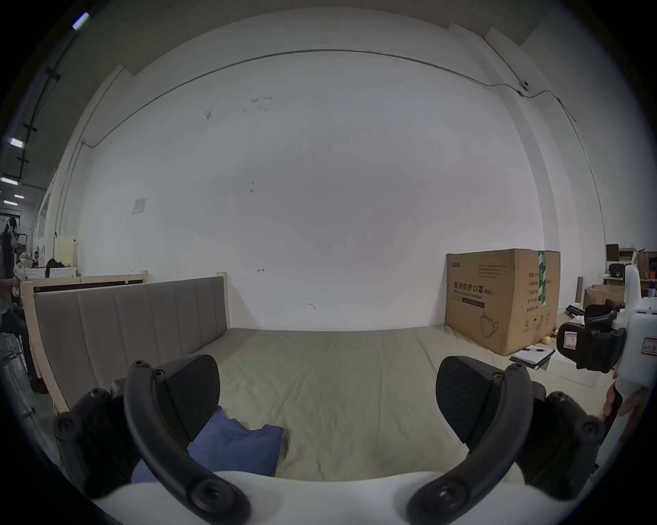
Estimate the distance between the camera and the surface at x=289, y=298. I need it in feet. The depth at the surface at x=289, y=298 is 4 feet.
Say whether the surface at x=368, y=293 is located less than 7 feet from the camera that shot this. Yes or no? yes
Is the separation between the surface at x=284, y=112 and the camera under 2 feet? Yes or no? no
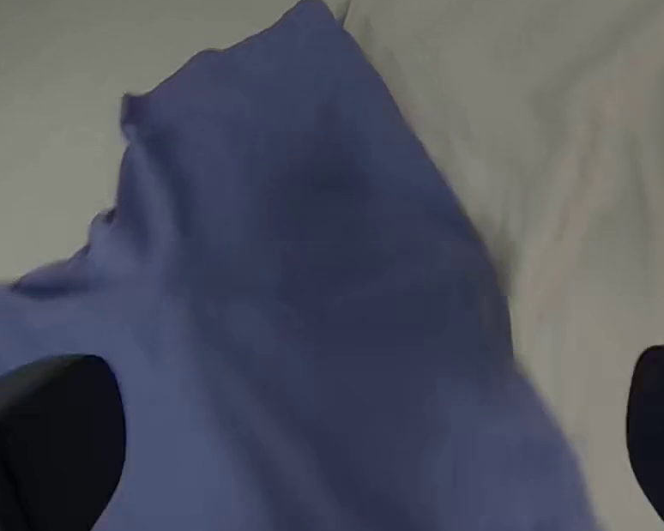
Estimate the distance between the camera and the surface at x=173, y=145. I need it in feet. The depth at the surface at x=173, y=145 is 1 foot.
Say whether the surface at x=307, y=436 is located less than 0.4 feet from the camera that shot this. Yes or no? no
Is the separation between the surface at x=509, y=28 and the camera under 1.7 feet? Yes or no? yes
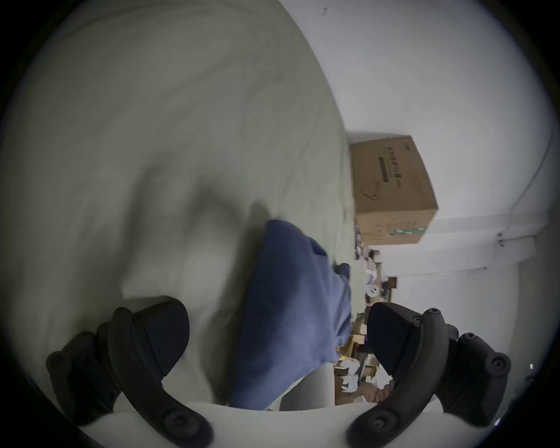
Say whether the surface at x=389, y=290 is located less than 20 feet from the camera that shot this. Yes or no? yes
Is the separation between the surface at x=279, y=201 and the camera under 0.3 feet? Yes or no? no
